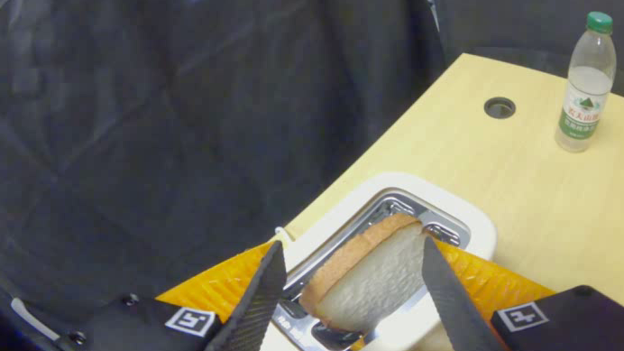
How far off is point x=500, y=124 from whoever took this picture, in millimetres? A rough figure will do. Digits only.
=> 384
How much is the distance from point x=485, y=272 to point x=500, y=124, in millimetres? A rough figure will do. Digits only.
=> 387
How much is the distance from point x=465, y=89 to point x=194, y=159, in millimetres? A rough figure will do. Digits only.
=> 527
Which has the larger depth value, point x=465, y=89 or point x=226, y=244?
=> point x=226, y=244
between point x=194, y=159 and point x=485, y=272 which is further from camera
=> point x=194, y=159
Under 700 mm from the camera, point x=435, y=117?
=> yes
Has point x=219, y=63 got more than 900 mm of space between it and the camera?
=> no
